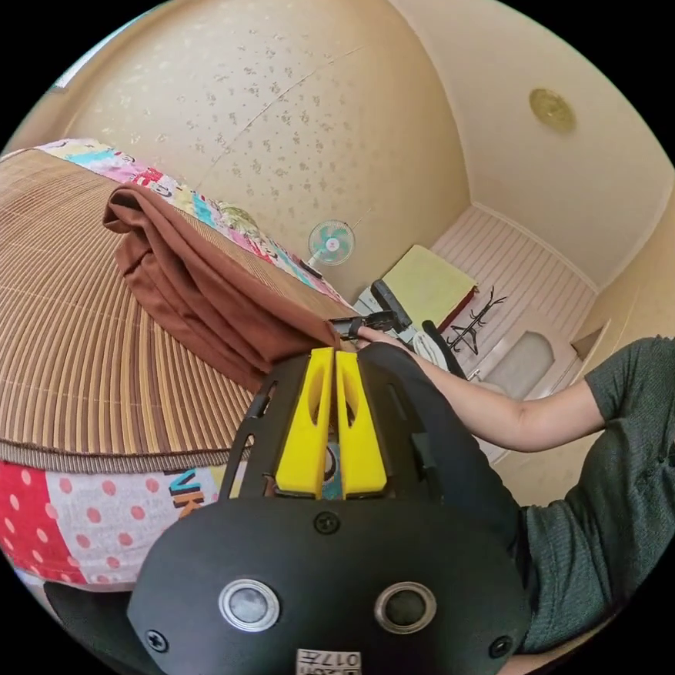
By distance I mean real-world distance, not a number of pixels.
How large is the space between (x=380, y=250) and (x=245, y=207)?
165.9 cm

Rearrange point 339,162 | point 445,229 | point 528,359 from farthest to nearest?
point 445,229
point 528,359
point 339,162

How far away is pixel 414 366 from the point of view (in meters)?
0.364

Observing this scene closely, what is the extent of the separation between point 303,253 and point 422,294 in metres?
1.553

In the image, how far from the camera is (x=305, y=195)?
67.02 inches

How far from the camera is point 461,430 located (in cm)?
29.9

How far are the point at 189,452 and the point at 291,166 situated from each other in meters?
2.028

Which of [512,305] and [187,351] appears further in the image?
[512,305]

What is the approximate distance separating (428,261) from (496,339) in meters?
1.404

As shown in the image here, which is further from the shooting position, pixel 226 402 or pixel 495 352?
pixel 495 352

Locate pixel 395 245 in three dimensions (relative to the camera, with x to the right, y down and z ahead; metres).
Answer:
(0.749, -1.202, 2.660)

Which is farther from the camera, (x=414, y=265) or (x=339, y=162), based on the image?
(x=414, y=265)

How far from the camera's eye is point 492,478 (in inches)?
10.37

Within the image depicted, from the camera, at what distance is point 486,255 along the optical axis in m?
2.737

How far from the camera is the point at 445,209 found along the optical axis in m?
2.728

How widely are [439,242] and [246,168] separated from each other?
2948 mm

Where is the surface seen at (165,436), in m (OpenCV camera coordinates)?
(-0.145, 0.080, 0.136)

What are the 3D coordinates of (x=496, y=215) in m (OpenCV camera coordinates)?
(2.604, -2.063, 2.692)

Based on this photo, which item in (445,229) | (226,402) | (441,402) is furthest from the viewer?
(445,229)

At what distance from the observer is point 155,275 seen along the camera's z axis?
0.691 feet

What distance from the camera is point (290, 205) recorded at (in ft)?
5.577

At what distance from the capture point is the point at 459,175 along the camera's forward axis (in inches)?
94.89

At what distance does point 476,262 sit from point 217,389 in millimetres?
3613
